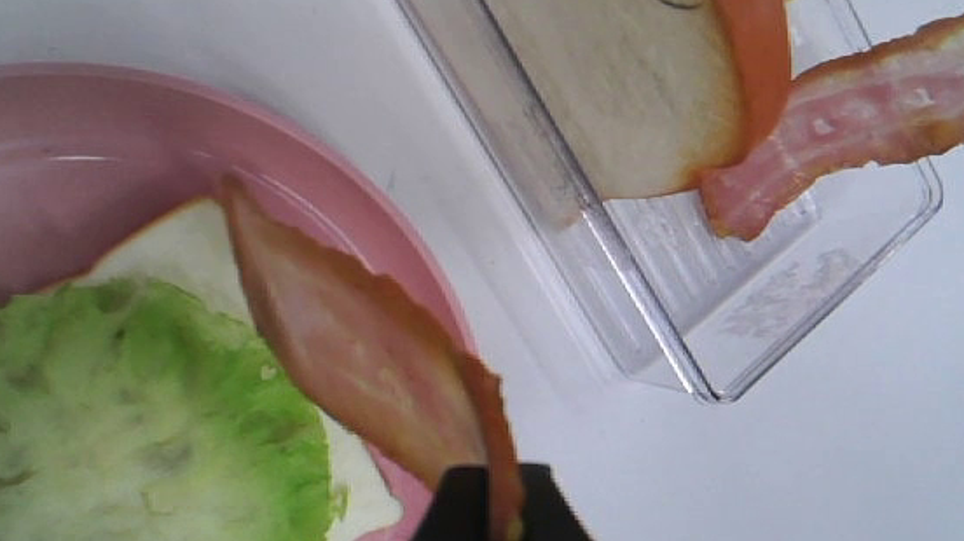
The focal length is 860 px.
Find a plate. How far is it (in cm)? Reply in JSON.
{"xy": [58, 156], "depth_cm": 22.8}
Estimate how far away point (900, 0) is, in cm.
39.1
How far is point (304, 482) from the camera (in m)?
0.232
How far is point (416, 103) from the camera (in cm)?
28.7
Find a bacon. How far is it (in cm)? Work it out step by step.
Position in the image: (935, 89)
Edge pixels: (835, 60), (880, 162)
Size in the image = sqrt((880 - 835)^2 + (162 - 60)^2) = 111 px
True size: about 4.1 cm
Depth = focal length * true size / size in the image = 860 * 4.1 / 111 = 31.8 cm
